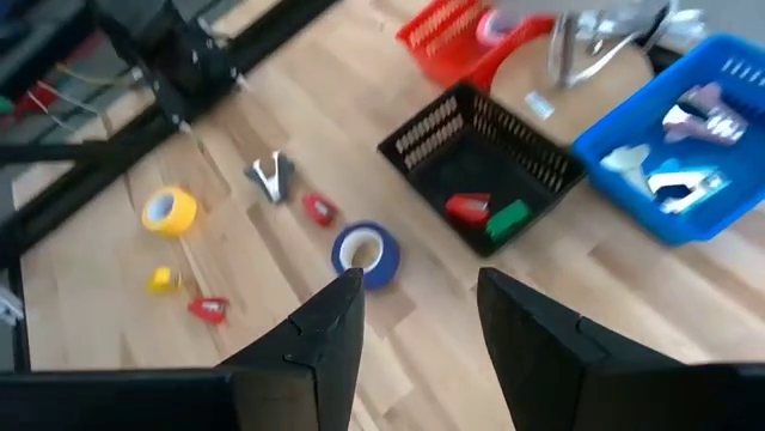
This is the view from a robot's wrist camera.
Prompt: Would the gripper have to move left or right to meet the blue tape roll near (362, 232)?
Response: Left

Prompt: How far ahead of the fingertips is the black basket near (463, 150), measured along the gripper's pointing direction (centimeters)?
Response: 29.8 cm

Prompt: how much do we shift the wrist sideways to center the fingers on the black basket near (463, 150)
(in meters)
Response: Right: 0.063 m

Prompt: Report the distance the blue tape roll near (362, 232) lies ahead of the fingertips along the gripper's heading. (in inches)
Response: 9.6 in

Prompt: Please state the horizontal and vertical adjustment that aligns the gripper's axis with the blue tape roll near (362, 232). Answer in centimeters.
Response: Left: 3.7 cm; down: 8.8 cm

